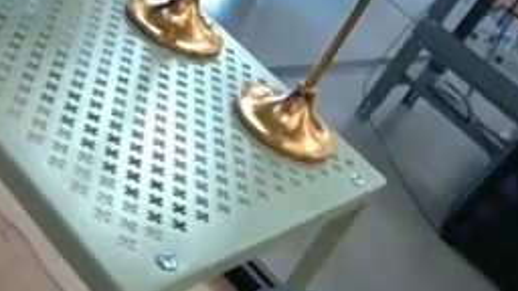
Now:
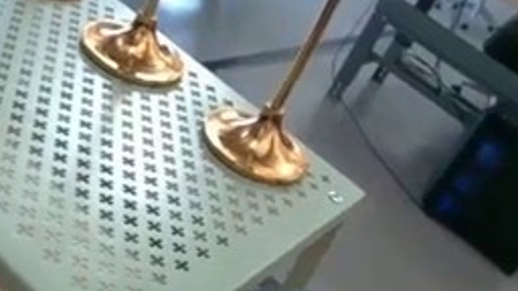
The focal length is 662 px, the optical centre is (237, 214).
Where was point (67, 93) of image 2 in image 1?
[108, 51]
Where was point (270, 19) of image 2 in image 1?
[304, 33]
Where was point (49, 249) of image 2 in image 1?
[77, 182]
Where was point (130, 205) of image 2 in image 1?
[158, 156]
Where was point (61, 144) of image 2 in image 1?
[98, 93]
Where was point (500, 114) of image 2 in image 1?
out of view
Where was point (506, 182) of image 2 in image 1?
out of view
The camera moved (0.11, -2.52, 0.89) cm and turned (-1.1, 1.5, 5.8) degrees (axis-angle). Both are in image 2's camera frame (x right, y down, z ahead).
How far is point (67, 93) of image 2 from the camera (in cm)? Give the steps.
Same point in image 1: (108, 51)
Lens distortion: small
With the camera's turn undone = (108, 51) rotated by (1.1, -1.5, -5.8) degrees = (73, 51)
Disparity in y = 51 − 93 = -42 px
Pixels from centre = 51 − 214 = -163 px
Depth = (focal length × move down − pixels from centre × move ahead) / disparity = (662 × (-2.52) − (-163) × 0.89) / (-42) = (-1668.24 − (-145.07)) / (-42) = -1523.17 / (-42) = 36.3 cm
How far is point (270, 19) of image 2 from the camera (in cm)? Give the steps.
Same point in image 1: (304, 33)
Lens distortion: small
With the camera's turn undone = (304, 33) rotated by (1.1, -1.5, -5.8) degrees = (268, 15)
Disparity in y = 15 − 19 = -4 px, too small to triangulate
Depth by eye ≈ 354.9 cm
